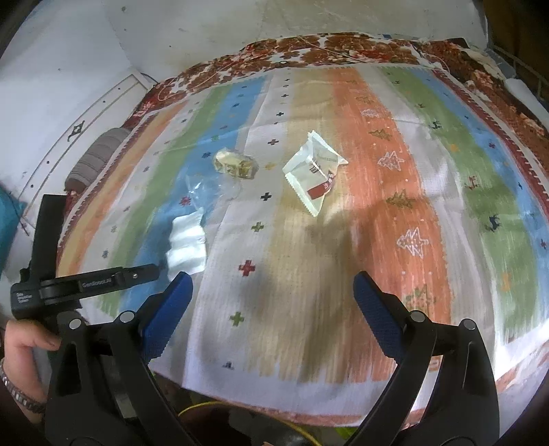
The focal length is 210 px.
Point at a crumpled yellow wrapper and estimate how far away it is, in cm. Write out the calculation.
Position in the image: (235, 163)
Opposite edges: (231, 176), (239, 152)
Apparent size = sqrt((239 - 231)^2 + (176 - 152)^2) = 25 px
True size ≈ 4.2 cm
Depth = focal length * true size / apparent size = 210 * 4.2 / 25 = 35.3 cm
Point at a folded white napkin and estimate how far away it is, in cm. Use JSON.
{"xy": [187, 244], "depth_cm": 27.1}
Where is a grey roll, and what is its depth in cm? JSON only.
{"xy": [96, 154], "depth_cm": 66.5}
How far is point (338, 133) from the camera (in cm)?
33.5
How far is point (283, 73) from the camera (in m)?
0.61
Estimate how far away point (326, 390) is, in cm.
13.9
